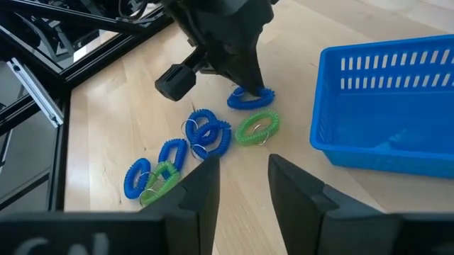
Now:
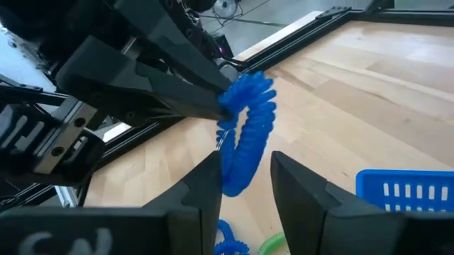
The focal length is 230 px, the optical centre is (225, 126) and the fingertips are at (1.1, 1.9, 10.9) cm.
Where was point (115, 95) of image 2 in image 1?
out of view
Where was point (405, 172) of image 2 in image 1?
[360, 45]
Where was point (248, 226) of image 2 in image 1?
[228, 110]
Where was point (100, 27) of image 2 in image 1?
out of view
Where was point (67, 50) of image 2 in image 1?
out of view
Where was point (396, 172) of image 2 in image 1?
[352, 46]
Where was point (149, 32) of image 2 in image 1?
out of view
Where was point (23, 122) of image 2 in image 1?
out of view
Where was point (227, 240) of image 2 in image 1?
[211, 121]
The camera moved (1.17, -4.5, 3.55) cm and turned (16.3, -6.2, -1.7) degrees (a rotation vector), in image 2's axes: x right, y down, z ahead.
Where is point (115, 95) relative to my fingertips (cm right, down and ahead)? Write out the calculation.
Same point in image 1: out of view, so can't triangulate
Depth ~ 12.3 cm
Right of the camera = (x - centre x) * depth / focal length = (115 - 225) * 12.3 / 230 = -5.9 cm
Down from the camera = (y - centre y) * depth / focal length = (95 - 126) * 12.3 / 230 = -1.7 cm
Offset = (right, down, depth) - fingertips = (-5.9, -1.7, 12.3) - (1.1, 1.9, 10.9) = (-7.0, -3.6, 1.4) cm
Between the fingers? no
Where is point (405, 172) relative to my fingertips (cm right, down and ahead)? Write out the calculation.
Same point in image 1: (360, 45)
Lens distortion: small
Without the rotation = (360, 45) rotated by (-16.3, 6.2, 1.7) degrees = (388, 115)
Parallax in y = 115 - 172 = -57 px
Pixels from centre = 115 - 126 = -11 px
Depth = (focal length * move down - pixels from centre * move ahead) / parallax = (230 * (-4.5) - (-11) * 3.55) / (-57) = (-1035 - (-39.05)) / (-57) = -995.95 / (-57) = 17.5 cm
Right of the camera = (x - centre x) * depth / focal length = (405 - 225) * 17.5 / 230 = 13.7 cm
Down from the camera = (y - centre y) * depth / focal length = (172 - 126) * 17.5 / 230 = 3.5 cm
Offset = (right, down, depth) - fingertips = (13.7, 3.5, 17.5) - (1.1, 1.9, 10.9) = (12.6, 1.6, 6.6) cm
Between the fingers? no
